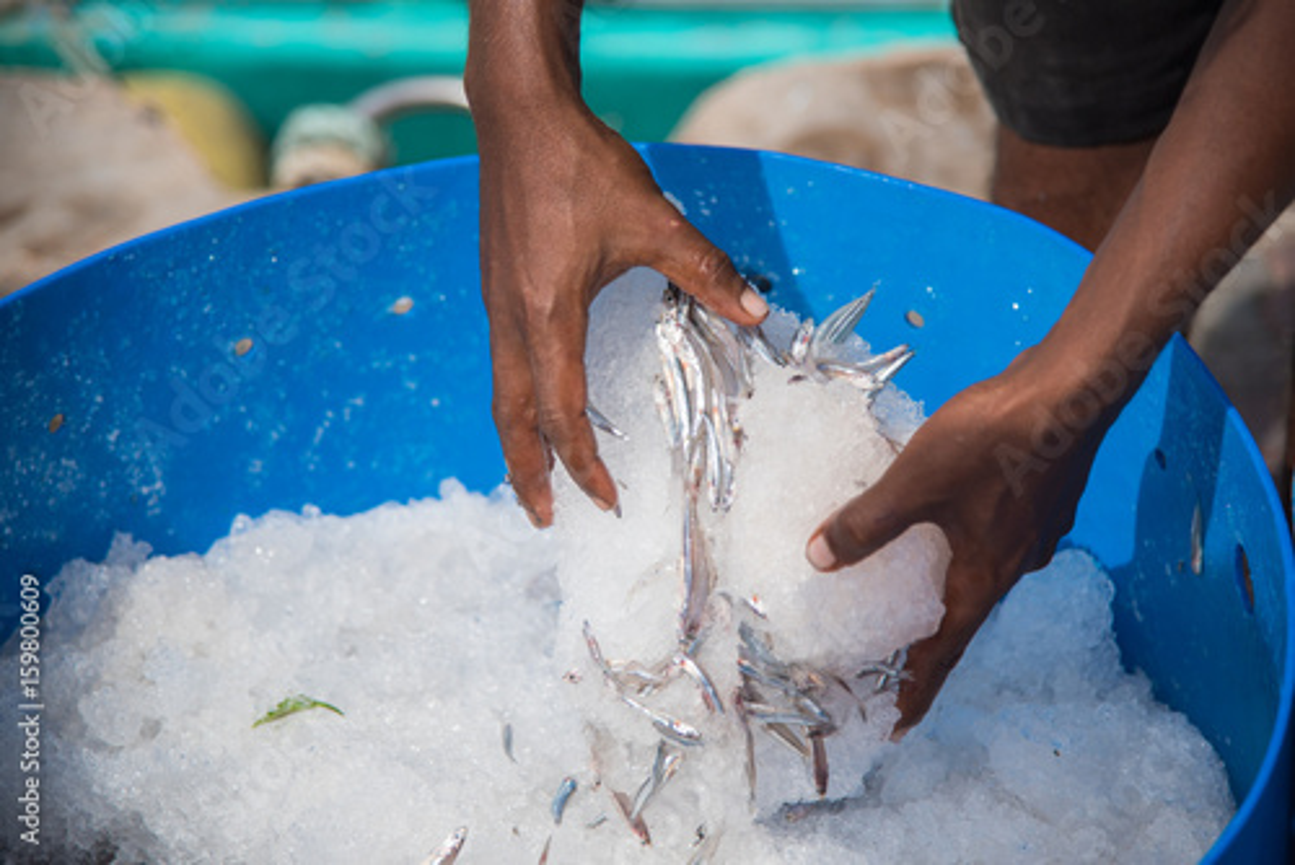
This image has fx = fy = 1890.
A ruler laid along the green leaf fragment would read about 0.034 m.
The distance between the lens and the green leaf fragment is 0.794 m.
